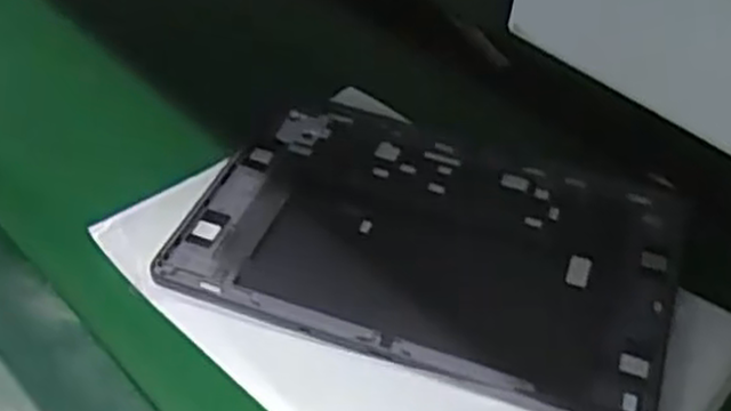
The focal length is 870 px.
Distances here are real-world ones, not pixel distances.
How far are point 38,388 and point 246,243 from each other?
13.3 centimetres

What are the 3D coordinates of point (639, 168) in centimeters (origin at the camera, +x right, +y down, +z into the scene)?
(16.7, -2.3, 52.4)

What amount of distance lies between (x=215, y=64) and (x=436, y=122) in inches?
25.98

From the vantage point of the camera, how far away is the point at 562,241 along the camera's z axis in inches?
19.49

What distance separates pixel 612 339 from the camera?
1.441 ft

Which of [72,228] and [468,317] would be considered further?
[72,228]

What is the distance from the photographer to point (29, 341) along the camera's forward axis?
0.444 meters

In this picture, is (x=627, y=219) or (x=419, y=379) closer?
(x=419, y=379)

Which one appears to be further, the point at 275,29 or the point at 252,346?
the point at 275,29

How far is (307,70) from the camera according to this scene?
1085mm

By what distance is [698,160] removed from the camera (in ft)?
1.509

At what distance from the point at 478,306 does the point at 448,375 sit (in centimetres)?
4.7

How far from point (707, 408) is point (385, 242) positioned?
0.192 metres

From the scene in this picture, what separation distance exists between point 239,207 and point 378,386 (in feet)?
0.509

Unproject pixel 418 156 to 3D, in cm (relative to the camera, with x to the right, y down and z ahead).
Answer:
(3.5, -3.2, 57.0)

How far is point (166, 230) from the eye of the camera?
0.498 m

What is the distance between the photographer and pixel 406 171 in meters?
0.561

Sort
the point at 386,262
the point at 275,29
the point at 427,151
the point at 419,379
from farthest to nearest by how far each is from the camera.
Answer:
the point at 275,29 → the point at 427,151 → the point at 386,262 → the point at 419,379

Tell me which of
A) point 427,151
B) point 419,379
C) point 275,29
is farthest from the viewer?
point 275,29

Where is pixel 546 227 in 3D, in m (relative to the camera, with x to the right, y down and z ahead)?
(0.106, 0.013, 0.506)

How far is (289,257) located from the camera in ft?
1.594

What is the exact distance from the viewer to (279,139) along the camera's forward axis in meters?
0.591

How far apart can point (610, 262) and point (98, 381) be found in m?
0.278
